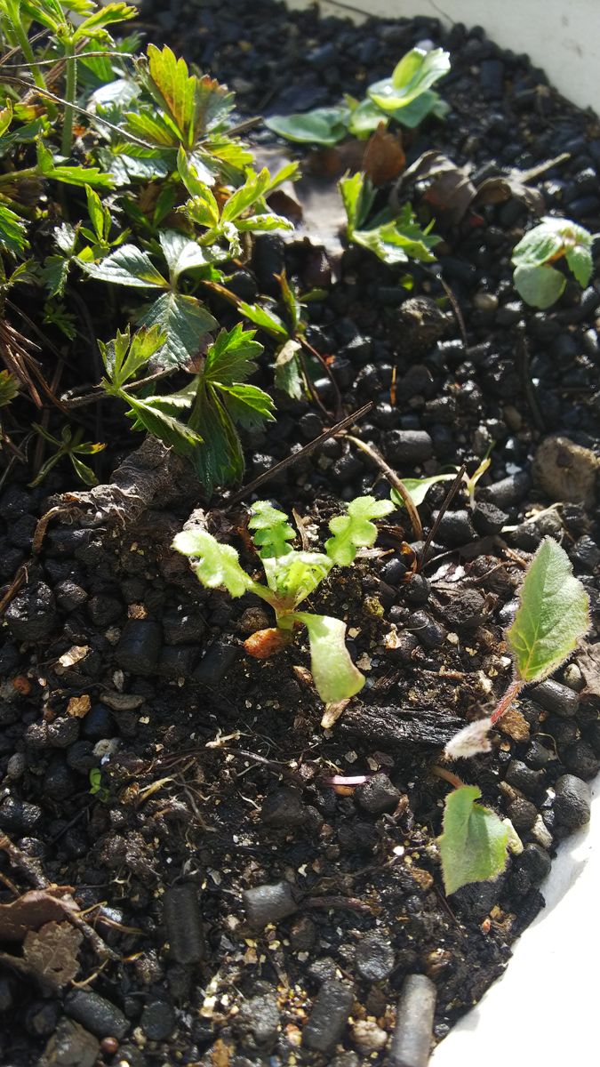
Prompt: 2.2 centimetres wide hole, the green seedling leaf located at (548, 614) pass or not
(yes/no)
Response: yes

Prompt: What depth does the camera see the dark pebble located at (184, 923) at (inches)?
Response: 7.1

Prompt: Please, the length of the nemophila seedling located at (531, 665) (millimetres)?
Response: 56

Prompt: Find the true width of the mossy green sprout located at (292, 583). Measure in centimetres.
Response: 3.1

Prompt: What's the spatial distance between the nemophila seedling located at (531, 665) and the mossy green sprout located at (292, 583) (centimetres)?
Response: 3.9

